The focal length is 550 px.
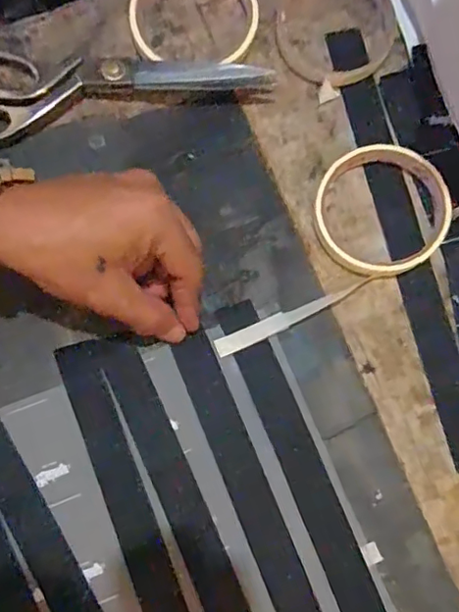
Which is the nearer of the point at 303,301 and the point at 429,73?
the point at 303,301

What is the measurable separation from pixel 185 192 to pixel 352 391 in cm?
17.4

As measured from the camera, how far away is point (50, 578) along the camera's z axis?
307 mm

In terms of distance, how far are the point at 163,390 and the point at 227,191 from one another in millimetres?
143

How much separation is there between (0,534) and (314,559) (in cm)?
19.0

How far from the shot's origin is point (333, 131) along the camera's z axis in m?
0.401

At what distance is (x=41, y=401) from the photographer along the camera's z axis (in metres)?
0.338

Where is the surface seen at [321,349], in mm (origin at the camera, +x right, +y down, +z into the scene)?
(58, 29, 361)

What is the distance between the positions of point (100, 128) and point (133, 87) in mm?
36

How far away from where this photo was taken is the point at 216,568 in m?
0.322

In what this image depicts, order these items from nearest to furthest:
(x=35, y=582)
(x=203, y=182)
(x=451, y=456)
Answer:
(x=35, y=582) < (x=451, y=456) < (x=203, y=182)

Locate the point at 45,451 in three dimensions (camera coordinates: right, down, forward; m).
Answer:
(-0.115, 0.091, 0.328)

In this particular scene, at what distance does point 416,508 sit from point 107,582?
19.3cm

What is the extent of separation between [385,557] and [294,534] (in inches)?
2.21

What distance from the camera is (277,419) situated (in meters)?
0.349

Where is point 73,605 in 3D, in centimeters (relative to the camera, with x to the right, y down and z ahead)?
(-9.3, 17.7, 30.6)

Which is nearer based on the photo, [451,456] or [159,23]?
[451,456]

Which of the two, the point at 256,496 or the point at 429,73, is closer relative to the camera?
the point at 256,496

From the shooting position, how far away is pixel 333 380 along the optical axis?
0.358 metres

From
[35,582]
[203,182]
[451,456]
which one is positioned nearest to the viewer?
[35,582]

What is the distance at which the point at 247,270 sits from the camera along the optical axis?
1.218ft

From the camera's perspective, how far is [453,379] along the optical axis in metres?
0.366

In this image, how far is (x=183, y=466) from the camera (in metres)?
0.334
